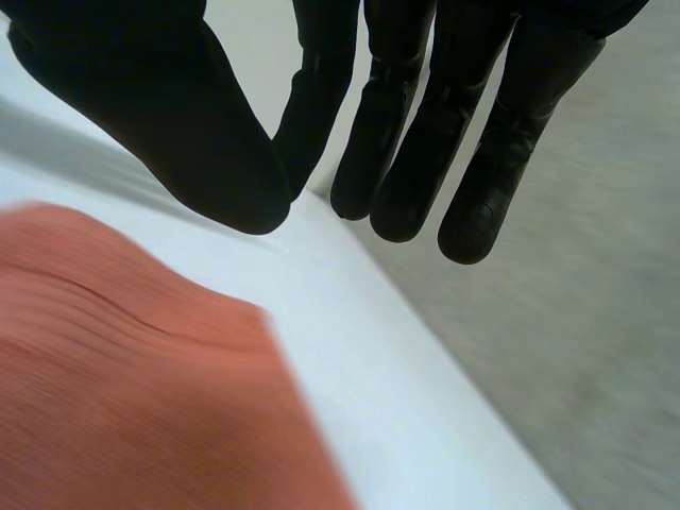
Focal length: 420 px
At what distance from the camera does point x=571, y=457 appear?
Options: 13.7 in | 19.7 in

19.7 in

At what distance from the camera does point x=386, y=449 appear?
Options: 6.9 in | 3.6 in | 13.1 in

13.1 in

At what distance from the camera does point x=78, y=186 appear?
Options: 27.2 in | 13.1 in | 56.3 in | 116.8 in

13.1 in

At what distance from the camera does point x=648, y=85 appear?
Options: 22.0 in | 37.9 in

22.0 in

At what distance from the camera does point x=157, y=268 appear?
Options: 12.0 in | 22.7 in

12.0 in

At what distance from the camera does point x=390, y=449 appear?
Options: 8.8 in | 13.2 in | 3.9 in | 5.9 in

13.2 in

